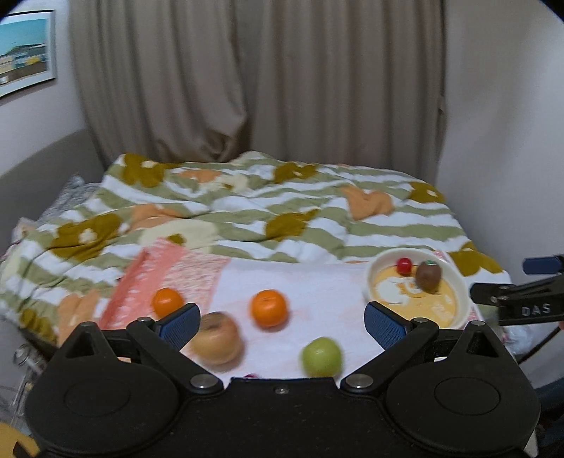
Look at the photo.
Would a 29 millimeters gap between the fingers be too small for the orange near (269, 307)? True or false?
true
Down or up in the picture: which way must the plate near (458, 282) go to end up at the green fruit near (322, 357)?
down
To move the orange near (269, 307) onto the spot where the apple near (217, 338) is, which way and how far in camera left/right, up/down and forward/back? In mm, please. Count right and down and forward as positive.
(-62, 28, -61)
Going by the photo, to move the plate near (458, 282) to where the apple is, would you go right or left?
left
